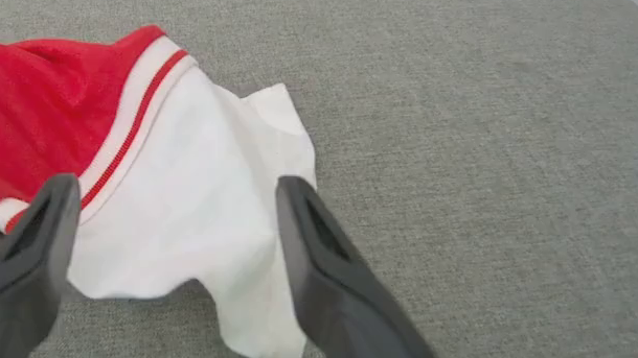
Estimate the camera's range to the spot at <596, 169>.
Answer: 0.260 meters.
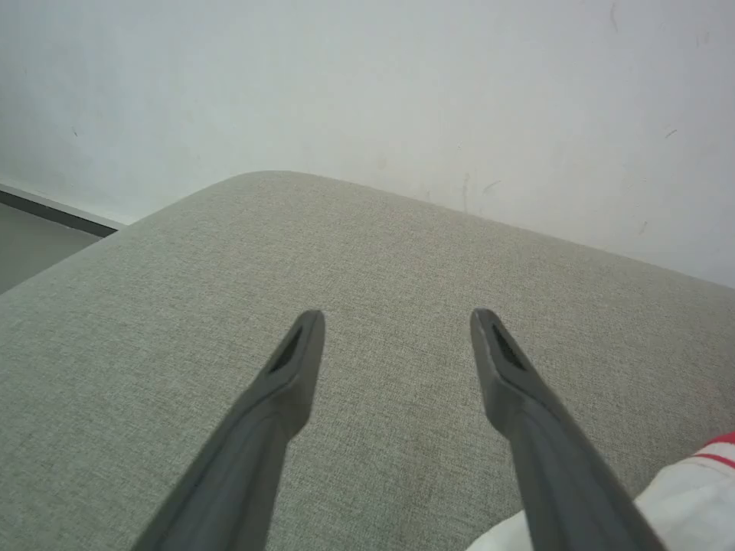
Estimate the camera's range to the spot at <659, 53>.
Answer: 0.388 meters.
